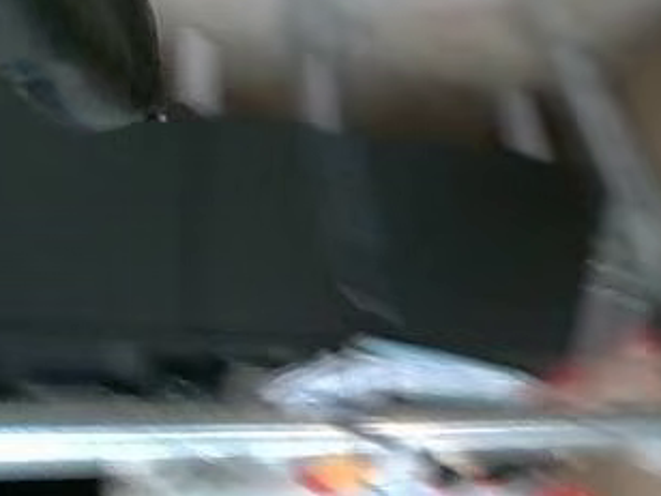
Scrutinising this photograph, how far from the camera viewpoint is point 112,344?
3.093 ft

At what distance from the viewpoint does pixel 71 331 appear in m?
0.93

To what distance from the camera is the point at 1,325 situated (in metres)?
0.92

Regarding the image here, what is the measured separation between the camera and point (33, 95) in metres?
0.08

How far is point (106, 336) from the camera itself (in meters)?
0.94

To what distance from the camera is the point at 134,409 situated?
0.37 meters
